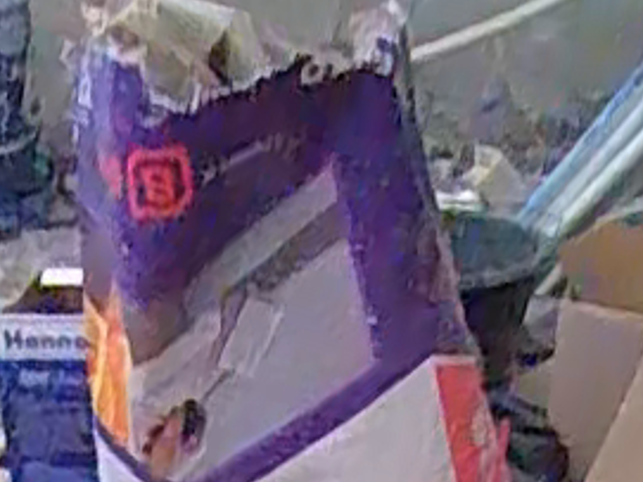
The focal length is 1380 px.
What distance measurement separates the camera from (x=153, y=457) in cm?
86.0

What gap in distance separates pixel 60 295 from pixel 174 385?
41.3 centimetres

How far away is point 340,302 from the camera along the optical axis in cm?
83.1

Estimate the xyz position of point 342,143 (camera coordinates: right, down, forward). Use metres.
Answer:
(0.015, -0.069, 0.993)

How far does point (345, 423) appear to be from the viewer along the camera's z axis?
0.865 metres

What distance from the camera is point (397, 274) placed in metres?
1.064

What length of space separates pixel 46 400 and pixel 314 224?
0.417m

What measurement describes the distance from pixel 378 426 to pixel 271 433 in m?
0.075

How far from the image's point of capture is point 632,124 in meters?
1.397

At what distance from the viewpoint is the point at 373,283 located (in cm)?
107.7

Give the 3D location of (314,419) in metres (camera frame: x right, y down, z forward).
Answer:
(-0.004, 0.111, 0.853)

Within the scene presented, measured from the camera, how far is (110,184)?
84.6 cm

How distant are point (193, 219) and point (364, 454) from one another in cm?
20.3

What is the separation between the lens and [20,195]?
2.024m

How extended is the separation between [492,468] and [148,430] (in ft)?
0.843

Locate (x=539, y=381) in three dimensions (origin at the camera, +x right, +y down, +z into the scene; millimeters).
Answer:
(259, 167, 1653)

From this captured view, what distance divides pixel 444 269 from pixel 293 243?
0.257 m

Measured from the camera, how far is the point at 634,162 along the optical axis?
1470mm
